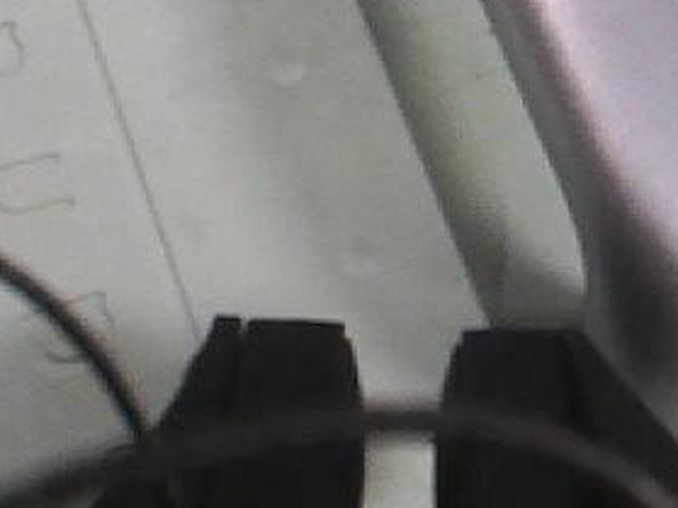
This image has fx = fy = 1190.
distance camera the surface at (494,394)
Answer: 4.1 inches.
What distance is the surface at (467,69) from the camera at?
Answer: 6.4 inches.
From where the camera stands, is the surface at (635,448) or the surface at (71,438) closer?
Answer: The surface at (635,448).
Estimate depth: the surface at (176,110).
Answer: 5.9 inches.
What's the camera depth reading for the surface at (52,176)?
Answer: 5.5 inches.
